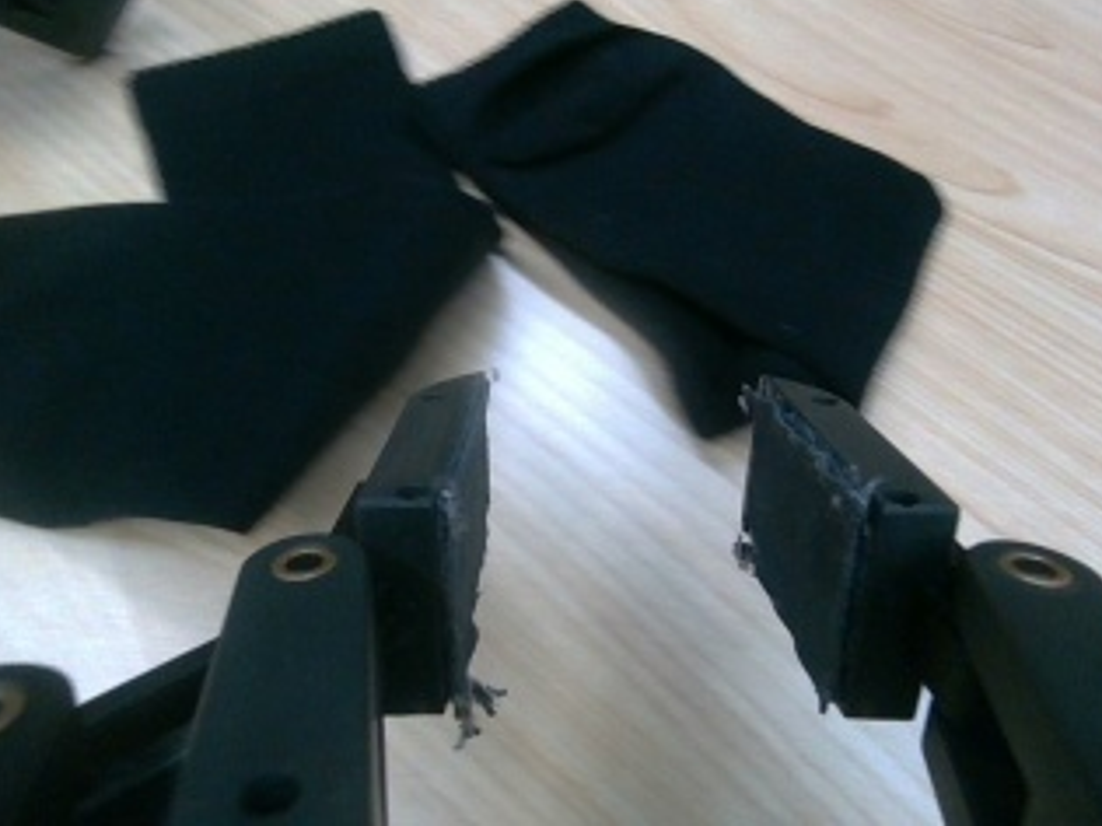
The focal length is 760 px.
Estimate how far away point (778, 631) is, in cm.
15.5
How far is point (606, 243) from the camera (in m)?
0.18
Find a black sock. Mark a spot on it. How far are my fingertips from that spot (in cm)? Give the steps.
Where the fingertips would meet: at (604, 449), depth ≈ 11.2 cm
Black sock: at (743, 229), depth ≈ 18.6 cm
Ahead = object depth - fingertip depth = 18.6 - 11.2 = 7.4 cm
Right of the fingertips ≈ 4.0 cm
Down from the fingertips ≈ -5.0 cm
Distance = sqrt(ahead^2 + right^2 + down^2) = sqrt(7.4^2 + 4.0^2 + (-5.0)^2) = 9.8 cm
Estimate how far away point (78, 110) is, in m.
0.21
